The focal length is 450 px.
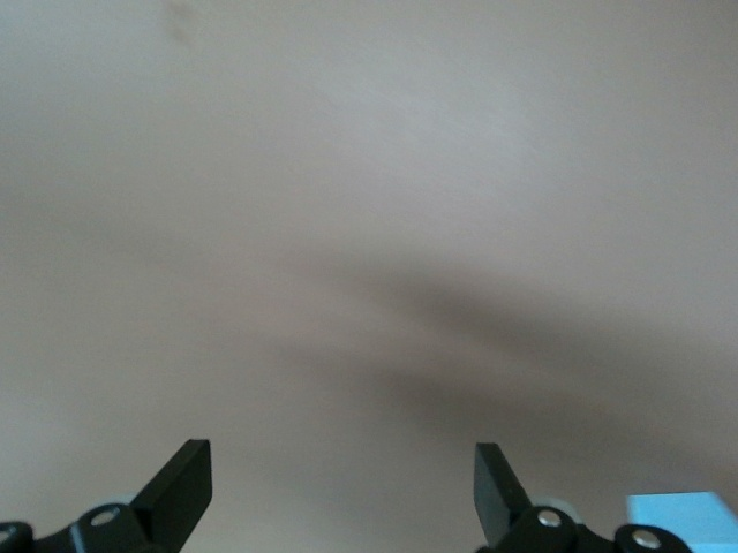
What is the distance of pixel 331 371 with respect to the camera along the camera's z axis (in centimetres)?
40.3

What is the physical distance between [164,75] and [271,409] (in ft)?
1.02

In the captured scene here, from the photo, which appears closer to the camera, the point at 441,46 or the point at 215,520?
the point at 441,46

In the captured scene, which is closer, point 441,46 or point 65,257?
point 441,46

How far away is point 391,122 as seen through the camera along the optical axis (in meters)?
0.35

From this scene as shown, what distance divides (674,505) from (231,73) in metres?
0.51

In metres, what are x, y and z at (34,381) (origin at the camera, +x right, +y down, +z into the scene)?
(-0.356, 0.106, 0.466)

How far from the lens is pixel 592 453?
1.230 feet

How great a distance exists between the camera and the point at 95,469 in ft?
1.55

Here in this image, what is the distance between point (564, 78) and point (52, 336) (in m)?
0.52

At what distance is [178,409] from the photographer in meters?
0.44

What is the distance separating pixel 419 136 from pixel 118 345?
34.9cm

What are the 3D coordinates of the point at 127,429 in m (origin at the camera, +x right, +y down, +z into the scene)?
(-0.252, 0.152, 0.456)

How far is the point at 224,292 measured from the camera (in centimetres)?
40.6

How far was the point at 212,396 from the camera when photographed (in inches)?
16.94

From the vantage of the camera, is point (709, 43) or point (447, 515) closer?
point (709, 43)

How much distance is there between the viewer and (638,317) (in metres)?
0.35
